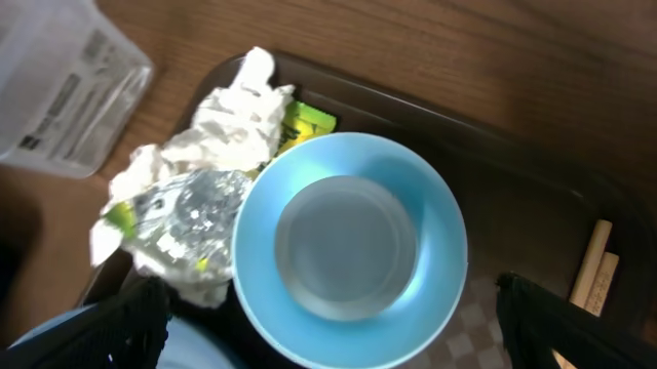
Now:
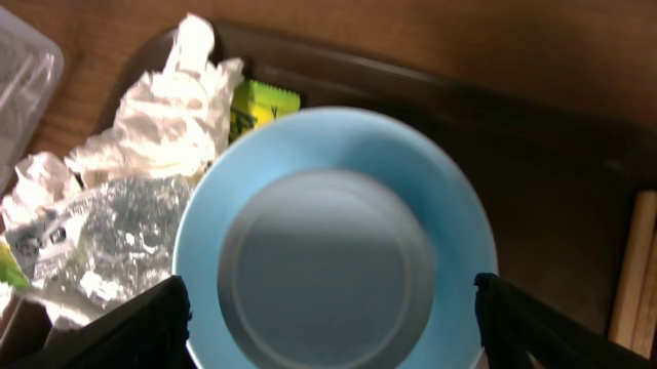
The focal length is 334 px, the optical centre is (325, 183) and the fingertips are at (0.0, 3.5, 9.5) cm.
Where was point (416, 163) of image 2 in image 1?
[417, 179]
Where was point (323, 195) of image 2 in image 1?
[346, 195]
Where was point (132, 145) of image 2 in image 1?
[207, 144]
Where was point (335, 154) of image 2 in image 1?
[357, 167]
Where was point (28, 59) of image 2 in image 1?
[131, 71]
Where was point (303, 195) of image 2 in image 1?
[333, 194]
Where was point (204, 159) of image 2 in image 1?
[259, 160]
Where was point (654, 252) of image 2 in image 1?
[602, 267]
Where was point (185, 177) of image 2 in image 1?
[242, 172]
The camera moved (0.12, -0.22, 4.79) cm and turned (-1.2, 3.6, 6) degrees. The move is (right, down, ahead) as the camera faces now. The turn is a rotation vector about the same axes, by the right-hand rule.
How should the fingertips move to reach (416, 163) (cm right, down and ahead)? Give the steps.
Same point in image 1: (417, 179)
Lens distortion: small
Without the rotation = (417, 179) rotated by (1.2, -3.6, -6) degrees = (394, 164)
Parallax in x = 394 - 416 = -22 px
Pixels from centre = 394 - 325 = 69 px
Depth = (focal length × move right - pixels from centre × move ahead) / parallax = (334 × 0.12 - 69 × 4.79) / (-22) = (40.08 - 330.51) / (-22) = -290.43 / (-22) = 13.2 cm
Right of the camera = (x - centre x) × depth / focal length = (416 - 325) × 13.2 / 334 = 3.6 cm
Down from the camera = (y - centre y) × depth / focal length = (163 - 183) × 13.2 / 334 = -0.8 cm
From the fingertips = (right, down, depth) - fingertips = (3.6, -0.8, 13.2) - (0.0, 3.5, 9.5) = (3.6, -4.3, 3.7) cm
Would the fingertips close on that exact spot? no
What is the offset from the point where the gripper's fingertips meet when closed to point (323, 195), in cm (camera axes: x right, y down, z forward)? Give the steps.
Same point in image 1: (346, 195)
Lens distortion: small
Without the rotation = (346, 195) rotated by (1.2, -3.6, -6) degrees = (326, 187)
Parallax in y = 187 - 195 = -8 px, too small to triangulate
Estimated depth ≈ 8.8 cm
Right of the camera = (x - centre x) × depth / focal length = (323 - 325) × 8.8 / 334 = -0.1 cm
Down from the camera = (y - centre y) × depth / focal length = (195 - 183) × 8.8 / 334 = 0.3 cm
From the fingertips = (right, down, depth) - fingertips = (-0.1, 0.3, 8.8) - (0.0, 3.5, 9.5) = (-0.1, -3.2, -0.7) cm
Would the fingertips close on that exact spot? no
